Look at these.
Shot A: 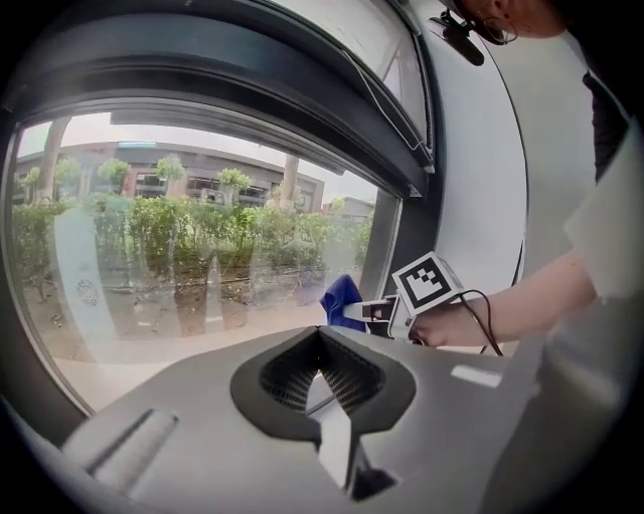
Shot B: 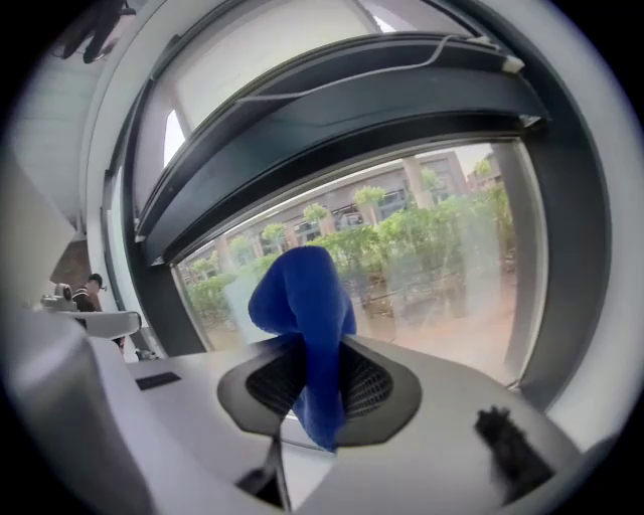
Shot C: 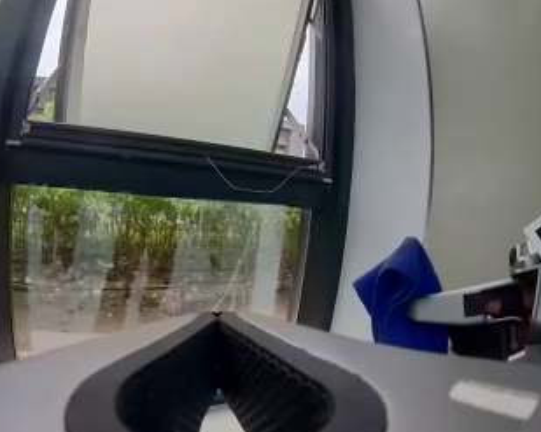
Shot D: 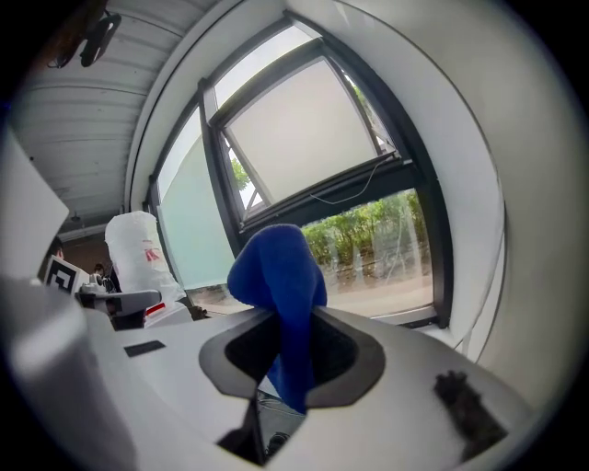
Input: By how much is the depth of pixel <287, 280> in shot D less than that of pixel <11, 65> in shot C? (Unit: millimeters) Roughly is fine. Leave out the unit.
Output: 231
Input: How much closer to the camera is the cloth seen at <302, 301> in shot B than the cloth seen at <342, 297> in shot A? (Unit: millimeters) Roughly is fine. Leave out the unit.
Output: 183
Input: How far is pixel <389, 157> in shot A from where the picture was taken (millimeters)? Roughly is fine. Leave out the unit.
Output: 220
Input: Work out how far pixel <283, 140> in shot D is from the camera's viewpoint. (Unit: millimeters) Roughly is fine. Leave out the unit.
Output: 737
